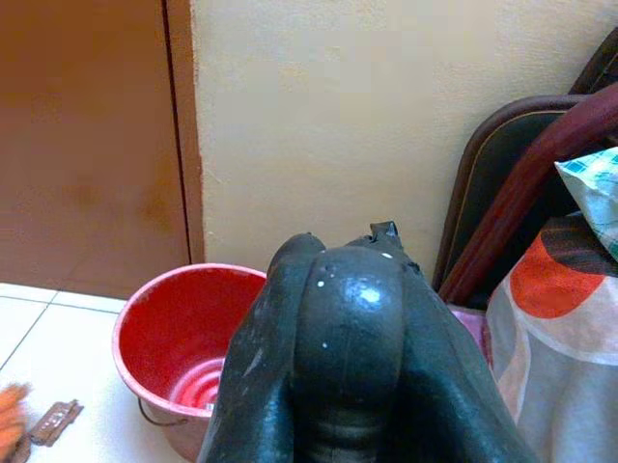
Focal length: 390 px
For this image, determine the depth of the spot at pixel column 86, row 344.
roughly 856 millimetres
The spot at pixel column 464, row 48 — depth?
roughly 510 millimetres
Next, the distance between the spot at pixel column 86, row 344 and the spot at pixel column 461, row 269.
roughly 792 millimetres
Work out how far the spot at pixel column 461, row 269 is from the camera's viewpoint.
roughly 599 millimetres
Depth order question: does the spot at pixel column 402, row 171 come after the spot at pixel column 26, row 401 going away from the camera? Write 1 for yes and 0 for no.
0
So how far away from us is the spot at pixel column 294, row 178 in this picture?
roughly 672 millimetres
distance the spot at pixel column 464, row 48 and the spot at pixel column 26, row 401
roughly 981 millimetres
